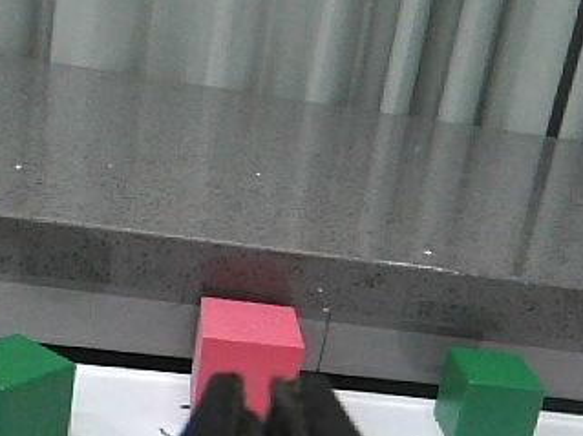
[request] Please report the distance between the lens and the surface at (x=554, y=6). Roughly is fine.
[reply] The surface at (x=554, y=6) sits about 119cm away.
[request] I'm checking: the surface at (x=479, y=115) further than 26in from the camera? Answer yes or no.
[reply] yes
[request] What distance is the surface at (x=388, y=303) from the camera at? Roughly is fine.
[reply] I'd estimate 59cm.
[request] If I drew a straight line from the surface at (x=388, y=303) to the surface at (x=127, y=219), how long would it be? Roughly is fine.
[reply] Straight line: 18cm.
